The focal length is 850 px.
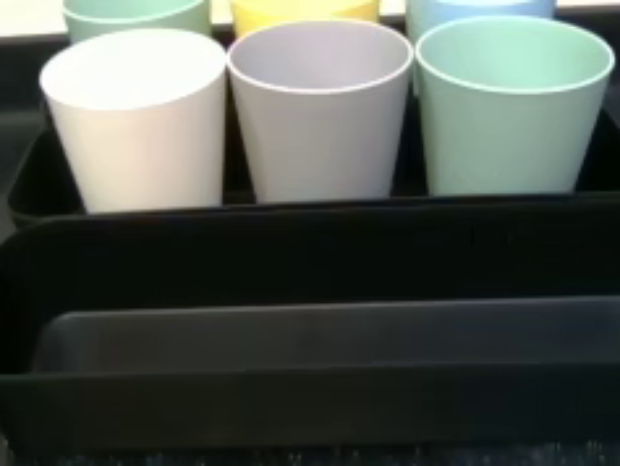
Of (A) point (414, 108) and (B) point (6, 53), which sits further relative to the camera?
(B) point (6, 53)

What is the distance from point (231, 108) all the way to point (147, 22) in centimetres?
6.2

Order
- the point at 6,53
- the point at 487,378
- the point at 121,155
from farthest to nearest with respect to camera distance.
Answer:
1. the point at 6,53
2. the point at 121,155
3. the point at 487,378

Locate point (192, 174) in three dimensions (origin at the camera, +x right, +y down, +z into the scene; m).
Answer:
(-0.049, -0.025, 0.353)

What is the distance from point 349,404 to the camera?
27.4 cm

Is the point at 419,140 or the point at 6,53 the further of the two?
the point at 6,53

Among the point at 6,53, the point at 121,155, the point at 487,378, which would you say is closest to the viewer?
the point at 487,378

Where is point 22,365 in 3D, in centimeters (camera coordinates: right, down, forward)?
(-11.2, 5.1, 32.5)

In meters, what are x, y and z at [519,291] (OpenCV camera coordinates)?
(0.083, 0.023, 0.341)

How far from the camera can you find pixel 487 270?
336mm

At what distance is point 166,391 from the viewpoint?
0.877 feet

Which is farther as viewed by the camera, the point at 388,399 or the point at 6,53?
the point at 6,53

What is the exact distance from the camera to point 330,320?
342 millimetres

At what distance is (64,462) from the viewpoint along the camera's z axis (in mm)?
288

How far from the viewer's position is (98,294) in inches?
13.77

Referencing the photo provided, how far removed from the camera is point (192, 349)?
0.33 meters

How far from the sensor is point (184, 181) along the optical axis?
0.35 m

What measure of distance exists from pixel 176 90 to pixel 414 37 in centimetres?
11.9

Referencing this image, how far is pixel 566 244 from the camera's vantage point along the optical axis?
33.0 centimetres

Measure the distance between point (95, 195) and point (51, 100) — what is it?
0.04 metres

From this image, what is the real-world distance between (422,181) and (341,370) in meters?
0.15

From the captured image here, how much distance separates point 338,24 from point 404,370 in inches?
7.15

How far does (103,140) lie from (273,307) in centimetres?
9.7
